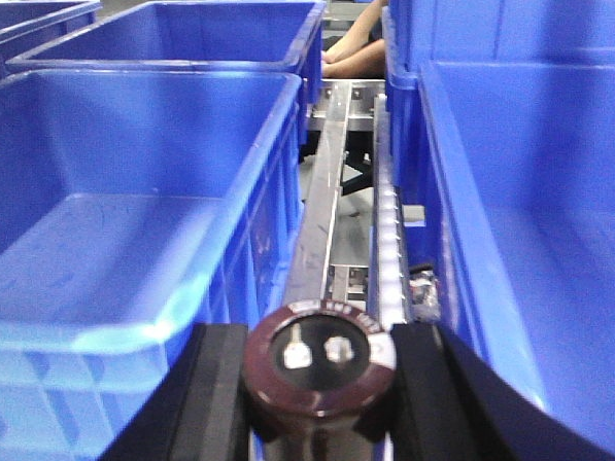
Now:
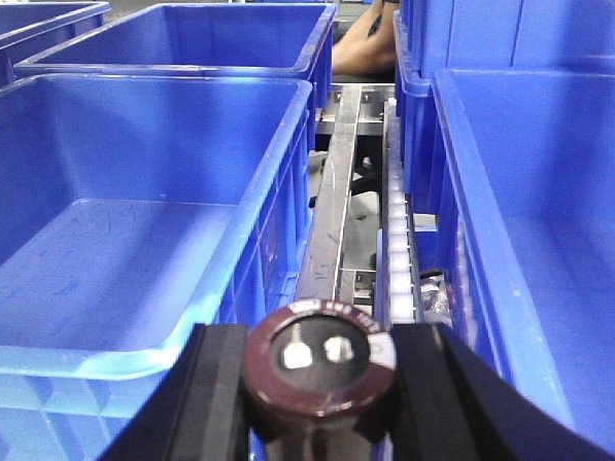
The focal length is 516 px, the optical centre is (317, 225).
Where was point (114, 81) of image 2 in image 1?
[106, 77]
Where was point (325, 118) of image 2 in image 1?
[316, 114]
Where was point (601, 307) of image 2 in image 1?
[583, 292]
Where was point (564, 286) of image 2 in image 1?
[547, 273]
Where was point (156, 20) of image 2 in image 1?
[147, 17]
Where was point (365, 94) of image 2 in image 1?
[355, 90]
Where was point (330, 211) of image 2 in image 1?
[321, 204]
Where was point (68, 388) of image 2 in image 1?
[65, 364]
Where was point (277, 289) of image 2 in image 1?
[268, 278]
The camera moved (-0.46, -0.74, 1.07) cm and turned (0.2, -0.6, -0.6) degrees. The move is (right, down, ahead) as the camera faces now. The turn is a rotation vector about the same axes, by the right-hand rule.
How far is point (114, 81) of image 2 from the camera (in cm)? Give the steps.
In image 1: (106, 77)
Lens distortion: small
With the camera's turn undone = (106, 77) rotated by (-0.2, 0.6, 0.6) degrees = (114, 77)
Shift in y = 77 - 81 = -4 px, too small to triangulate
Depth ≈ 59.6 cm
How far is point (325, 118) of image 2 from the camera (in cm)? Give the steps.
In image 1: (316, 114)
Lens distortion: small
With the camera's turn undone = (316, 114) rotated by (-0.2, 0.6, 0.6) degrees = (323, 116)
Shift in x = 323 - 325 = -2 px, too small to triangulate
Depth ≈ 89.9 cm
